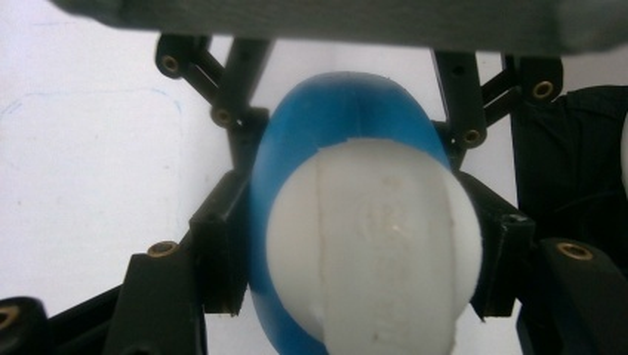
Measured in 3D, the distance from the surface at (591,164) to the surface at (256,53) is 45.2cm.
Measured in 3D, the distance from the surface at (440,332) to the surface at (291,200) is 3.4cm.
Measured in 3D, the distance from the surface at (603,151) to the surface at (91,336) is 50.5cm.
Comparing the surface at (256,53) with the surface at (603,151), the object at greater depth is the surface at (603,151).
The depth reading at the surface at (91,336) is 6.3cm.
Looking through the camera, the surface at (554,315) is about 6.1cm away.
